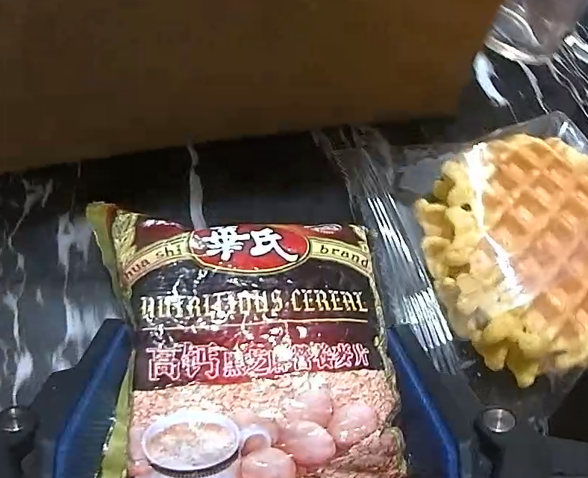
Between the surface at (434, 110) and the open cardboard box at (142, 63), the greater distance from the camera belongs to the surface at (434, 110).
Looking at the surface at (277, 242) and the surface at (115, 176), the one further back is the surface at (115, 176).
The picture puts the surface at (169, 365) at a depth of 9 cm.
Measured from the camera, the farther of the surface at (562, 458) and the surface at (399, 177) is the surface at (399, 177).
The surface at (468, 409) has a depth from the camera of 8 cm.
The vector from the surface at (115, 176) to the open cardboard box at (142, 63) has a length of 5 cm.
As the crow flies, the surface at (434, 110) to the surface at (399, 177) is 4 cm.
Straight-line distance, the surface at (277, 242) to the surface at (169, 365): 4 cm.
